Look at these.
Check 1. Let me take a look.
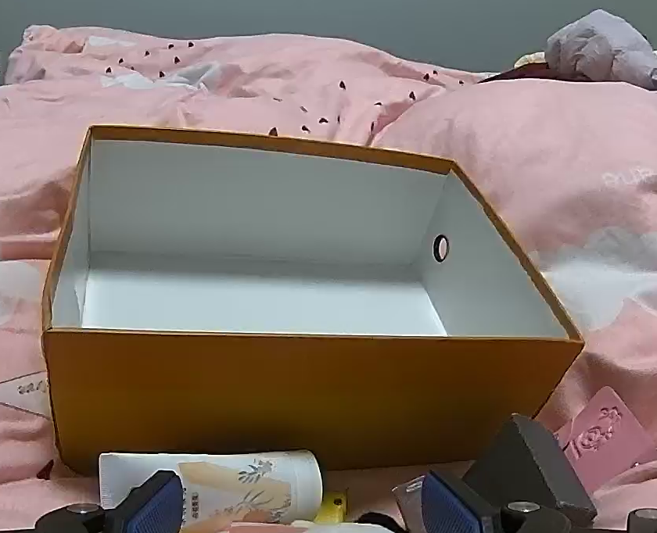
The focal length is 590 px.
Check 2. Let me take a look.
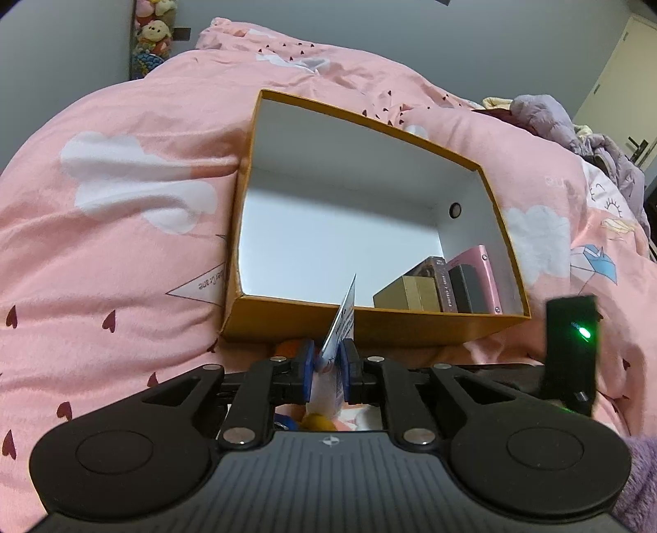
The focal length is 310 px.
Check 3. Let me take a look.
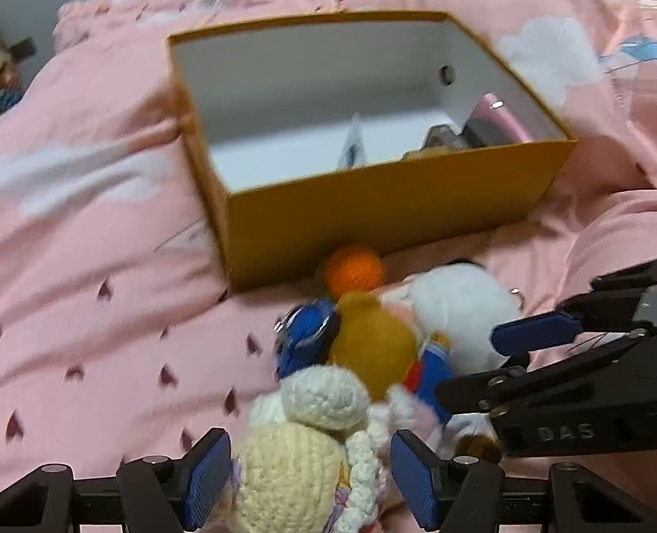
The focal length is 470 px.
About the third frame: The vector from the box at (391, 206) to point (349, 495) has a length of 0.22 m.
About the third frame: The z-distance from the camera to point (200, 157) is 0.30 m.
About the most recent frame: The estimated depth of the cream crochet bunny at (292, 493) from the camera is 0.13 m.
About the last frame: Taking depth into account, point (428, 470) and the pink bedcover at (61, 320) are 0.22 m apart.
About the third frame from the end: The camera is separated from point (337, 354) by 0.26 m.
